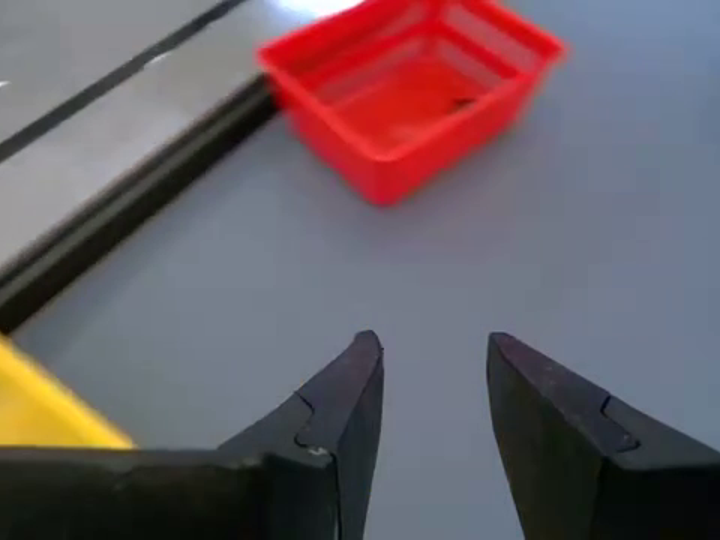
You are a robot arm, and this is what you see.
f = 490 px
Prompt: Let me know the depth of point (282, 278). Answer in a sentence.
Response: Judging by eye, point (282, 278) is 10.3 in from the camera.

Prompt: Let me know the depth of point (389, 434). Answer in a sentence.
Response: Judging by eye, point (389, 434) is 8.6 in from the camera.

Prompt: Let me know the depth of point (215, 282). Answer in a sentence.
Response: Judging by eye, point (215, 282) is 10.2 in from the camera.

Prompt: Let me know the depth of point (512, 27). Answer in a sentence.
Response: Judging by eye, point (512, 27) is 11.8 in from the camera.

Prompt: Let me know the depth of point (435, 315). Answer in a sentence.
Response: Judging by eye, point (435, 315) is 9.9 in from the camera.

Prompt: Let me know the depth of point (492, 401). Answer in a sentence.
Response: Judging by eye, point (492, 401) is 3.9 in from the camera.

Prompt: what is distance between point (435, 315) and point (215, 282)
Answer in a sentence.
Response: Between point (435, 315) and point (215, 282), the distance is 4.6 in.

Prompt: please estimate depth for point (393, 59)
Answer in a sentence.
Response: The picture puts point (393, 59) at a depth of 13.5 in.

